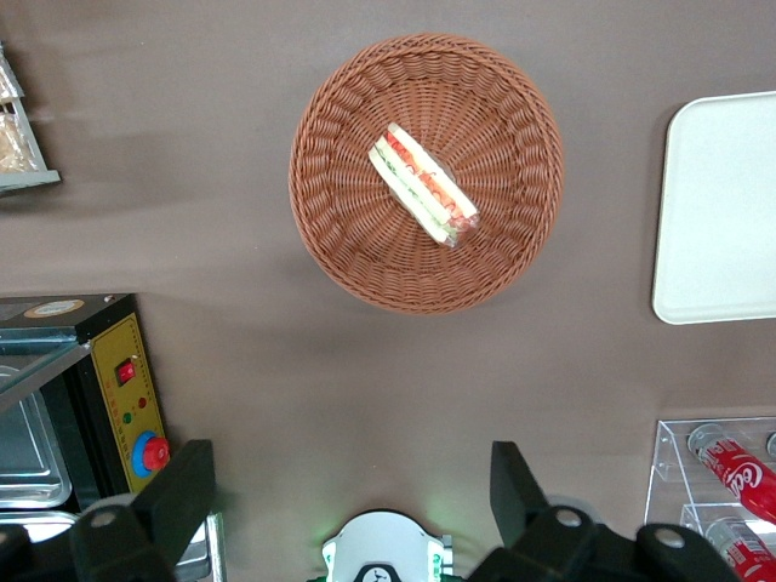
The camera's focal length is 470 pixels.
Would the reddish-brown woven basket near column 327, row 230 fit inside a box that only just holds the sandwich? Return JSON.
Answer:
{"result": "no"}
After a pan to centre the cream tray near column 722, row 205 that goes twice as far as needed, on which side of centre does the cream tray near column 722, row 205 end up, right or left? Return JSON.
Answer:
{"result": "left"}
Lit by the same flash from equal distance, which of the sandwich or the reddish-brown woven basket near column 327, row 230 would block less of the light? Return JSON.
Answer:
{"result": "the sandwich"}
